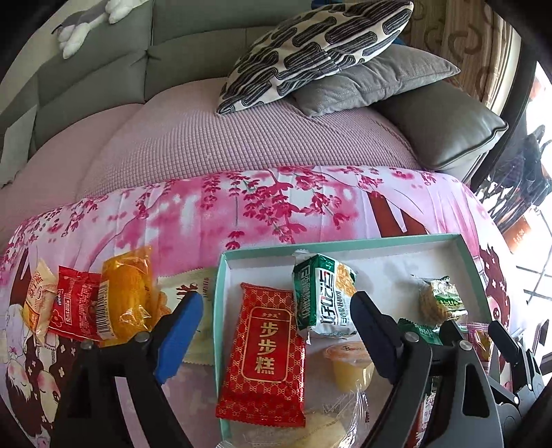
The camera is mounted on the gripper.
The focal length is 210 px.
[INFO] the spot at pixel (245, 163) or the spot at pixel (432, 275) farther away: spot at pixel (245, 163)
[INFO] the spot at pixel (193, 303) depth value (cm): 9.9
[INFO] distant one of the spot at pixel (376, 234), the spot at pixel (331, 182): spot at pixel (331, 182)
[INFO] the spot at pixel (377, 69) distance from viewpoint (cm): 29.1
[INFO] the spot at pixel (205, 198) depth (from camera) (cm): 24.3
[INFO] estimated 3D distance, the spot at pixel (205, 198) to the spot at pixel (432, 275) (cm): 28.8
